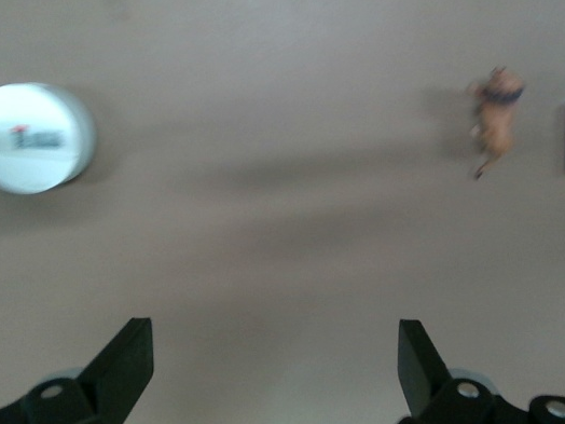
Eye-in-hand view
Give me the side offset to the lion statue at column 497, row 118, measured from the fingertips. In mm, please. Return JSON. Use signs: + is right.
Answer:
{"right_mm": 221}
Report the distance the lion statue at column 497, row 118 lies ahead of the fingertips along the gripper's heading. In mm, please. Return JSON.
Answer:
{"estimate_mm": 297}
